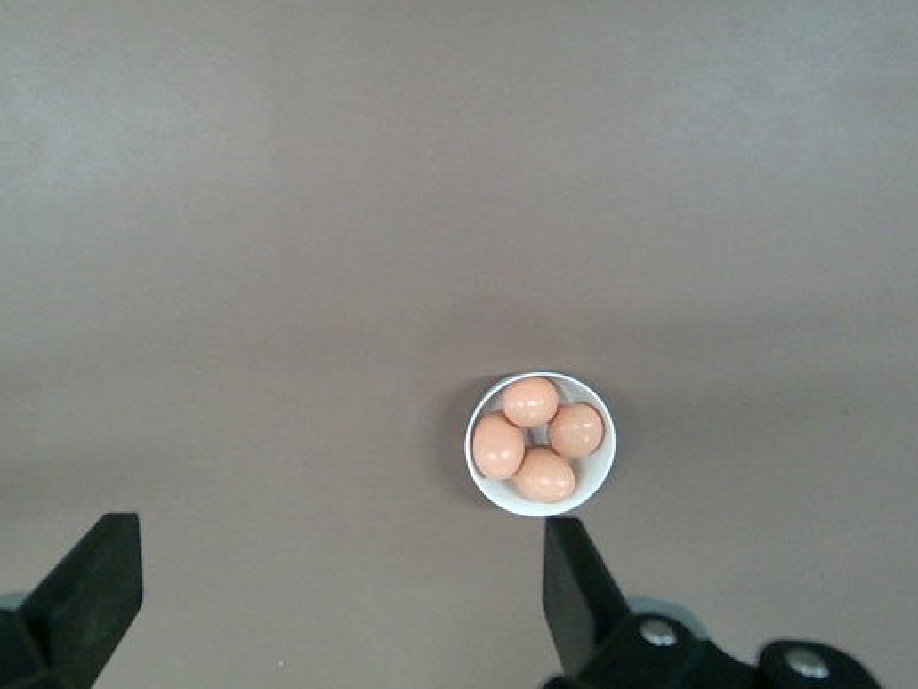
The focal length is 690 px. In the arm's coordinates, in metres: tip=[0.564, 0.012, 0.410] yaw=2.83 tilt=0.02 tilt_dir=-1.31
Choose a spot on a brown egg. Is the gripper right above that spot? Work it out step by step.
Brown egg: at (545, 478)
Going straight down, the gripper lands at: (380, 303)
Offset right in the picture ≈ 0.126 m
Offset up in the picture ≈ -0.130 m
Picture right, in the arm's axes = (cos(yaw), sin(yaw)) = (cos(2.83), sin(2.83)) = (-0.952, 0.307)
Picture up, in the arm's axes = (-sin(yaw), cos(yaw)) = (-0.307, -0.952)
Move = offset right × picture right + offset up × picture up = 0.126 × (-0.952, 0.307) + (-0.130) × (-0.307, -0.952) = (-0.080, 0.162) m
New position = tip + move = (0.564, 0.012) + (-0.080, 0.162) = (0.484, 0.174) m
Distance to move = √((-0.080)² + 0.162²) = 0.181 m
Lined up (within 0.02 m)? 0.181 ≥ 0.02, so no
